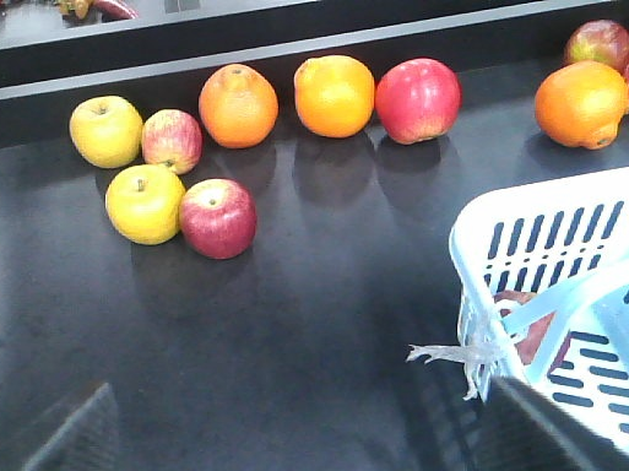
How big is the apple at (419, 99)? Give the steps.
Real size: about 9.1 cm
Opposite edges: (378, 113), (460, 86)
Size in pixels = sqrt((460 - 378)^2 + (113 - 86)^2) = 86 px
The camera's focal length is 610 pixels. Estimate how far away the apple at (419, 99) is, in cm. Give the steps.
Distance from the camera = focal length * real size / size in pixels = 610 * 9.1 / 86 = 64.5 cm
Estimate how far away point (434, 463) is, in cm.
49.0
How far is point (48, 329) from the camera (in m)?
0.590
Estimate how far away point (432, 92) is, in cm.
65.1
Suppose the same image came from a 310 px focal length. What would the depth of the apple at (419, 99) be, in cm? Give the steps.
Distance from the camera = focal length * real size / size in pixels = 310 * 9.1 / 86 = 32.8 cm
